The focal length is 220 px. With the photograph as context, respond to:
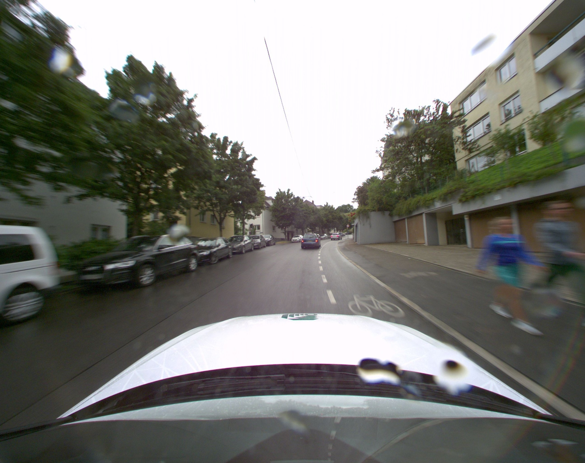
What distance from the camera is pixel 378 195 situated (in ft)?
73.1

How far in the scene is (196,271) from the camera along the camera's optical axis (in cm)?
927

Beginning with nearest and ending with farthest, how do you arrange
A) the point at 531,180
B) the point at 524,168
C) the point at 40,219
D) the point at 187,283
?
the point at 187,283
the point at 531,180
the point at 40,219
the point at 524,168

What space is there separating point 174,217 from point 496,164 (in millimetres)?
19821

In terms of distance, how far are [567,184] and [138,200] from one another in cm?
1713

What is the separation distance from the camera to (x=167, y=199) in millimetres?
11592

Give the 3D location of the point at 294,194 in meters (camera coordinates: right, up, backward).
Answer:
(-0.33, 6.96, -43.83)

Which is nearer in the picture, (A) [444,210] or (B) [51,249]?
(B) [51,249]

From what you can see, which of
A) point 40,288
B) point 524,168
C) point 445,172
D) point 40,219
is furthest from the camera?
point 445,172

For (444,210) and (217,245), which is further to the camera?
(444,210)

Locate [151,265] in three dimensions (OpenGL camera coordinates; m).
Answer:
(-4.66, -1.11, -7.01)

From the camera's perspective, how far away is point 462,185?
41.7ft

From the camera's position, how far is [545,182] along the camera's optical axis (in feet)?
27.7

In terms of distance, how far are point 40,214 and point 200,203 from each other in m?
9.95

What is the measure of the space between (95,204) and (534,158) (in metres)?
23.2

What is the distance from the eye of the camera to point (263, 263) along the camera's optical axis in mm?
10729

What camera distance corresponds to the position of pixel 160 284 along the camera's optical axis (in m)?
6.82

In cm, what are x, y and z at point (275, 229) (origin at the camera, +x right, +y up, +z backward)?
(-462, 22, -4829)

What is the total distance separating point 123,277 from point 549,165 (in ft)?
51.3

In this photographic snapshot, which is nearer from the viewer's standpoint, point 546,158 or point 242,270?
point 242,270

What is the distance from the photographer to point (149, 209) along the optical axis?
1140 centimetres

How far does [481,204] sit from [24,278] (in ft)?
54.3

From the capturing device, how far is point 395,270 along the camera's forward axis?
7.88 metres
